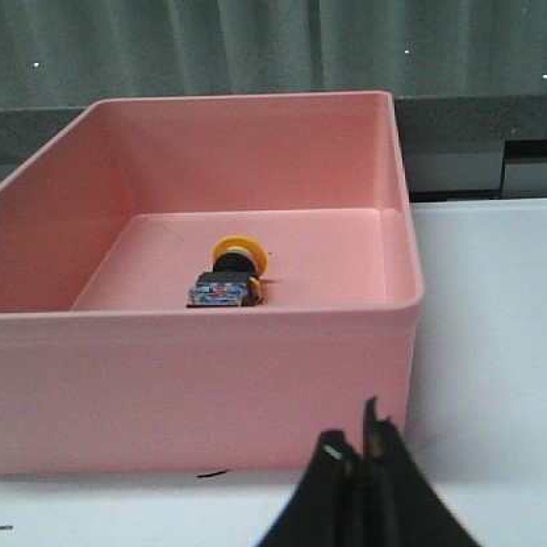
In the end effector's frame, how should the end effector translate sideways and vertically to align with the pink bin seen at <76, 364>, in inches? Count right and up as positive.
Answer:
(-4.8, -2.1)
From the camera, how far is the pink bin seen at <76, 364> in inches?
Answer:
11.0
